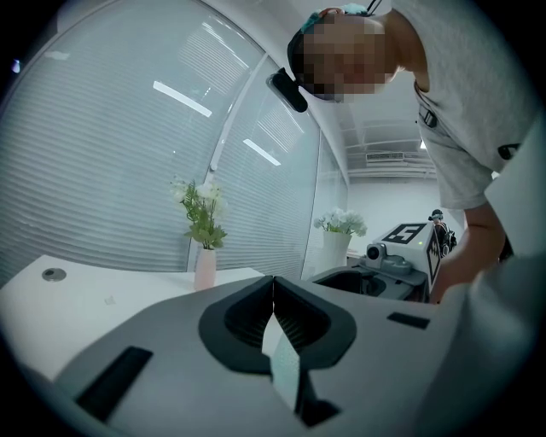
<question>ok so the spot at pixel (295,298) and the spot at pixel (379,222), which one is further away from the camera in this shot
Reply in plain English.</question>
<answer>The spot at pixel (379,222) is further away.</answer>
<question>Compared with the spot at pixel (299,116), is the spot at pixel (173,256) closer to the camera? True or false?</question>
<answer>True.</answer>
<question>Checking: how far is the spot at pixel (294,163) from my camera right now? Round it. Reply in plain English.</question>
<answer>Around 41 inches.</answer>
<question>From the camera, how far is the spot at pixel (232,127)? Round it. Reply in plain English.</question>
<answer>23 inches or so.</answer>
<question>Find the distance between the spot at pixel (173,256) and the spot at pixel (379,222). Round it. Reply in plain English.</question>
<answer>They're about 148 inches apart.</answer>
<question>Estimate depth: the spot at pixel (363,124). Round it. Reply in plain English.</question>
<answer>That's 81 inches.</answer>
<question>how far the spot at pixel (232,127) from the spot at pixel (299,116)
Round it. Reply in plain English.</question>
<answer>About 33 inches, straight-line.</answer>
